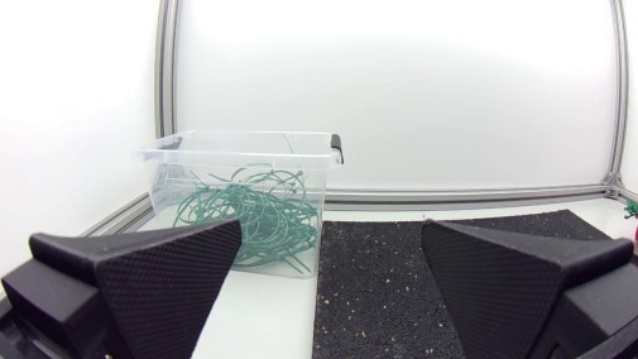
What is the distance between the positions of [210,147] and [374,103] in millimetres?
348

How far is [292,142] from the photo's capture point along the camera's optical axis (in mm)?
473

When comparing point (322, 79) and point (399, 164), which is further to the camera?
point (399, 164)

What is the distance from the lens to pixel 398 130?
60.5 cm

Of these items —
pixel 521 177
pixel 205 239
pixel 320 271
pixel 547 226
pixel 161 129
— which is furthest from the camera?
pixel 521 177

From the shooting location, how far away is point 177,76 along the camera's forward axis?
0.584m

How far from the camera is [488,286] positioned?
6.6 centimetres

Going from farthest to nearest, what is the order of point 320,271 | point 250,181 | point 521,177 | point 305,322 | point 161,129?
point 521,177 > point 161,129 > point 320,271 > point 250,181 > point 305,322

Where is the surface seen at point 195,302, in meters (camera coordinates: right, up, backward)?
(-0.038, -0.039, -0.077)

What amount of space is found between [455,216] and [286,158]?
1.435 ft

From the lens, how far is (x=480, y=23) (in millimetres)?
519

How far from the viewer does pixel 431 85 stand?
0.572 metres

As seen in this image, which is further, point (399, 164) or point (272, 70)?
point (399, 164)

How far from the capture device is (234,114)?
609 mm

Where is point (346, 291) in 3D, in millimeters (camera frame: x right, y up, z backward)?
(33, -138, -333)

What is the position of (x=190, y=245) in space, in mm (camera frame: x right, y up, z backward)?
(-37, -20, -76)

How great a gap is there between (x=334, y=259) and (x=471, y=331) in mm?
338

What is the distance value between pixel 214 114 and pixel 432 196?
524mm

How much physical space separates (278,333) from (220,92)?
0.511 meters

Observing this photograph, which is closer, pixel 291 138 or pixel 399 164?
pixel 291 138

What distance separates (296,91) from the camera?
1.933ft

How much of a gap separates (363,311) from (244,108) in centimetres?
48.2

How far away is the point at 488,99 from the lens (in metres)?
0.572
